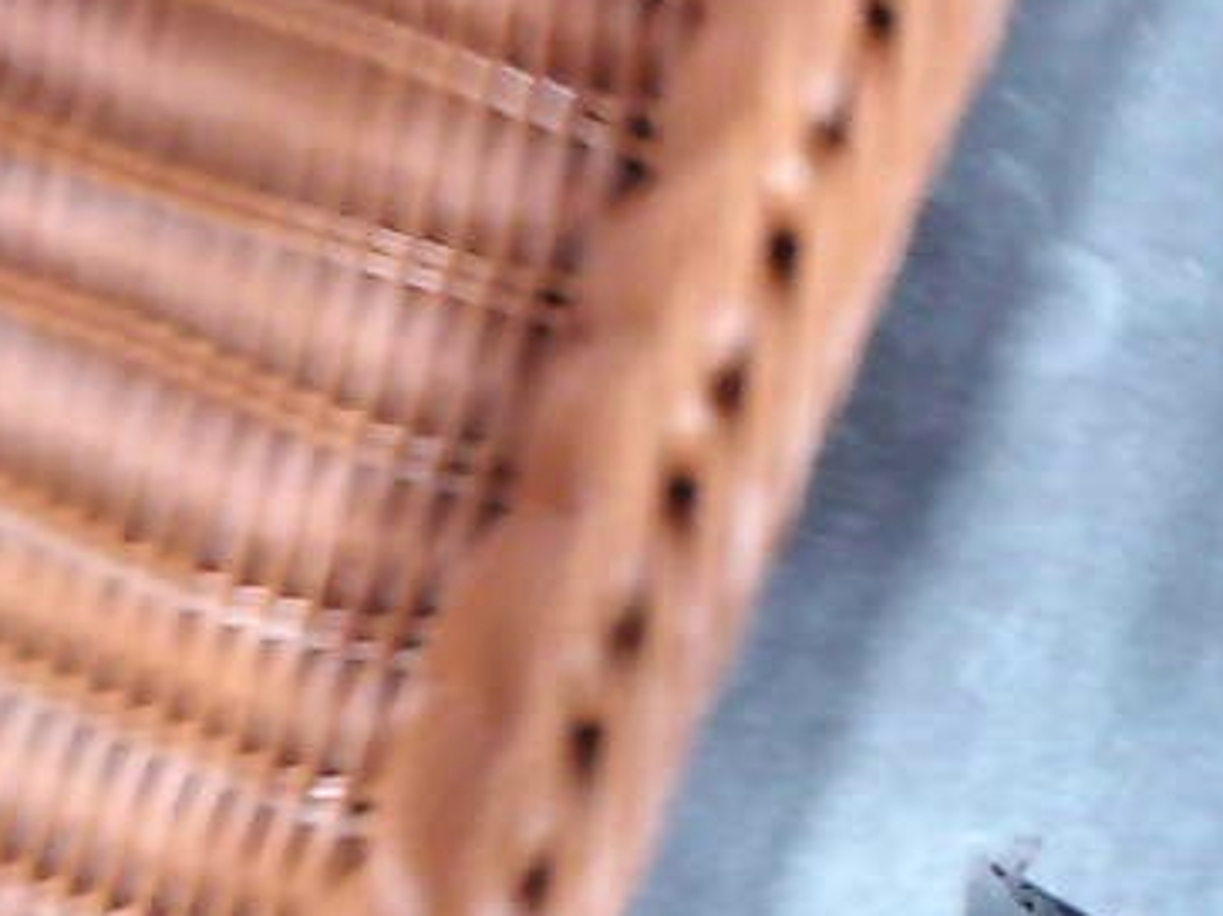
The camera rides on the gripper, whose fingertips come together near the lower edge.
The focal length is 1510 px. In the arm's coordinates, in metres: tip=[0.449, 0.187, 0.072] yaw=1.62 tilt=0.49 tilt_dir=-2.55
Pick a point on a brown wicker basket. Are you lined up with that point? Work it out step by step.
Brown wicker basket: at (116, 355)
Spot straight below the gripper: (478, 891)
Error right in the picture ≈ -0.061 m
Error up in the picture ≈ 0.059 m
Picture right, in the arm's axes = (cos(yaw), sin(yaw)) = (cos(1.62), sin(1.62)) = (-0.049, 0.999)
Picture up, in the arm's axes = (-sin(yaw), cos(yaw)) = (-0.999, -0.049)
Move = error right * picture right + error up * picture up = -0.061 * (-0.049, 0.999) + 0.059 * (-0.999, -0.049) = (-0.056, -0.064) m
Goal = tip + move = (0.449, 0.187) + (-0.056, -0.064) = (0.393, 0.123) m
Length of the move = sqrt((-0.056)^2 + (-0.064)^2) = 0.085 m
Lined up (within 0.02 m)? 0.085 >= 0.02, so no
